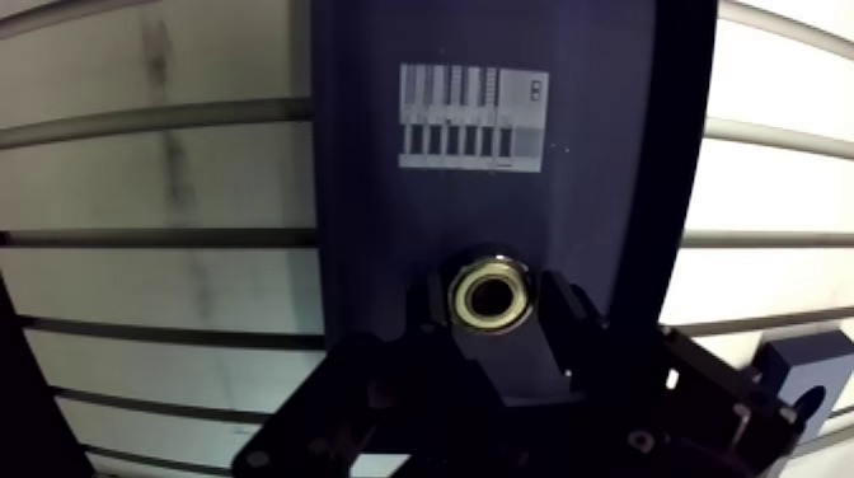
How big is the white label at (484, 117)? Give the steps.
Physical span ~ 4.9 cm
Opposite edges: (401, 115), (544, 120)
Apparent span = sqrt((544 - 401)**2 + (120 - 115)**2) = 143 px
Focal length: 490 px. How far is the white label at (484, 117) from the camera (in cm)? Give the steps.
Depth = focal length * physical span / apparent span = 490 * 4.9 / 143 = 16.8 cm
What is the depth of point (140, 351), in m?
0.21
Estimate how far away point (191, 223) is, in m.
0.18
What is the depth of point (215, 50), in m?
0.15
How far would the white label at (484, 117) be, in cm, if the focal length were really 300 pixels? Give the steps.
Depth = focal length * physical span / apparent span = 300 * 4.9 / 143 = 10.3 cm
